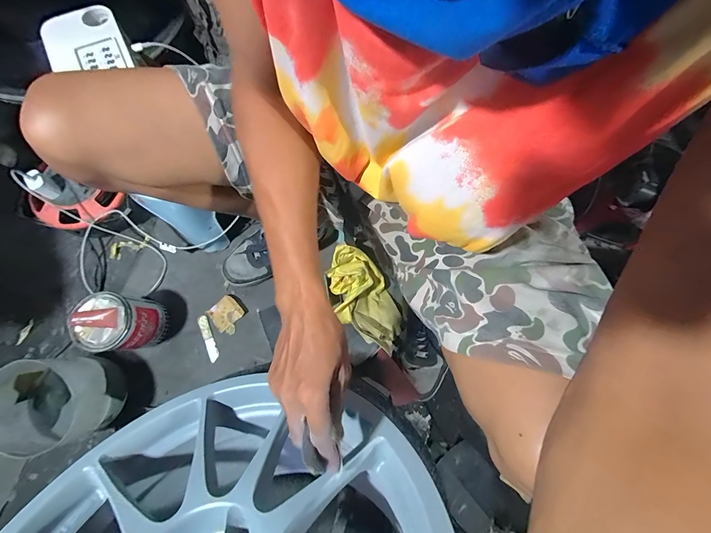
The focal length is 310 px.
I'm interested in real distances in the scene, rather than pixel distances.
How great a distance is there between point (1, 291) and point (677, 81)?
106.7 cm

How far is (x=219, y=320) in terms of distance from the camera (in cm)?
68.2

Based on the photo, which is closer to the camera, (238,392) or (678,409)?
(678,409)

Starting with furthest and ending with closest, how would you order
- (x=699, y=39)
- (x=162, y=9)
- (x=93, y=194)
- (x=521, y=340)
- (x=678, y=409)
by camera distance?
(x=93, y=194)
(x=162, y=9)
(x=521, y=340)
(x=678, y=409)
(x=699, y=39)

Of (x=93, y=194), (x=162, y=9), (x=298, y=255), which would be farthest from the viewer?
(x=93, y=194)

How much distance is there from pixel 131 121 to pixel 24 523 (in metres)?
0.437

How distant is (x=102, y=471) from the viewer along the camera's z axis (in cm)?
36.9

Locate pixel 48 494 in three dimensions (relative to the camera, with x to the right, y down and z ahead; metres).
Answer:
(-0.346, 0.256, 0.350)

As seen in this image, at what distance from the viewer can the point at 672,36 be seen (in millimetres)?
131

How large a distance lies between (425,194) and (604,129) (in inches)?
4.88

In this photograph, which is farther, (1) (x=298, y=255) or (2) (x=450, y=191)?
(1) (x=298, y=255)

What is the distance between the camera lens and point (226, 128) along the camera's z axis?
358mm

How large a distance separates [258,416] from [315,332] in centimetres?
24.4

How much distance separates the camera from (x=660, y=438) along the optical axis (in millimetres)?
154

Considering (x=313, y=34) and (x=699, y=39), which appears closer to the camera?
(x=699, y=39)

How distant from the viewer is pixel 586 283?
0.913ft

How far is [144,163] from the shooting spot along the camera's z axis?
34.2cm

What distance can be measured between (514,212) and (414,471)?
27.3cm

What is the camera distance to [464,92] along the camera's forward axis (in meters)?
0.232

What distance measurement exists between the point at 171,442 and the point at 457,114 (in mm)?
522

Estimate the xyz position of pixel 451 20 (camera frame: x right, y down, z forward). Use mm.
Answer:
(43, -109, 138)

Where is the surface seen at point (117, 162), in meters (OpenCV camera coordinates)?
(-0.247, -0.108, 0.323)

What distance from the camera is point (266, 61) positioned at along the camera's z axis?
0.276m
